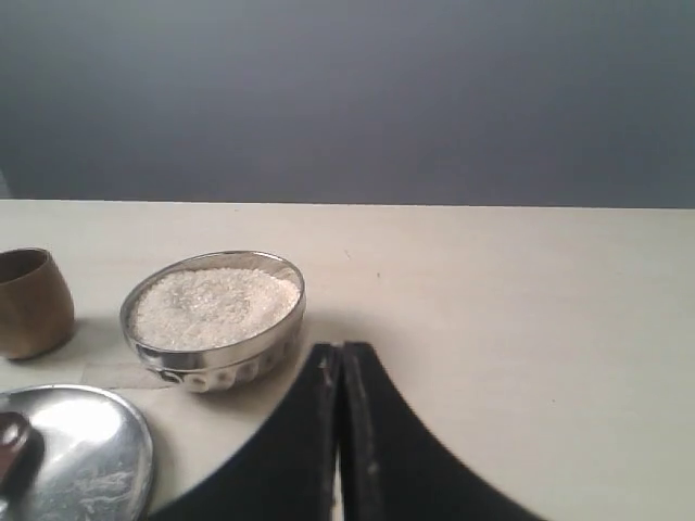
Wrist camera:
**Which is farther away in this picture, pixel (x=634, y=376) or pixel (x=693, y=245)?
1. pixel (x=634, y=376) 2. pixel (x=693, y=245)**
2.

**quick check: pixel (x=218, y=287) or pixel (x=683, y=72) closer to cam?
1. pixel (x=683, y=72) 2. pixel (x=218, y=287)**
2.

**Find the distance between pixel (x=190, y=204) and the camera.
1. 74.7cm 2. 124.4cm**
1.

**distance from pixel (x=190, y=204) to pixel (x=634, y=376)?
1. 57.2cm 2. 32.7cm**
1.

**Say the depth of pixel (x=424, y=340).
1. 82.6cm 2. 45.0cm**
2.

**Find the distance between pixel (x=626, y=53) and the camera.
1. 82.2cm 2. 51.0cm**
1.

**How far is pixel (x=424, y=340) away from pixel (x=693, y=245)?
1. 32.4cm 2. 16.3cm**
1.

